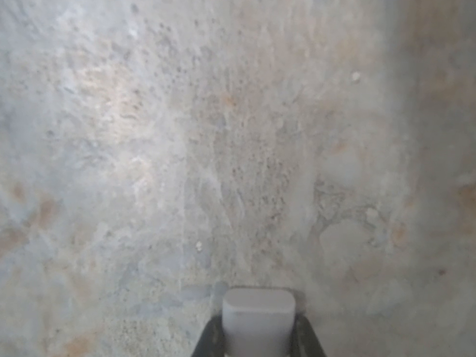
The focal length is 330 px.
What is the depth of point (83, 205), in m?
0.084
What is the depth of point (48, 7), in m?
0.068
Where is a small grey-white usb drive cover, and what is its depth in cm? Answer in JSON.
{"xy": [258, 311], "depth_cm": 8.7}
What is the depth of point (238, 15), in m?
0.067
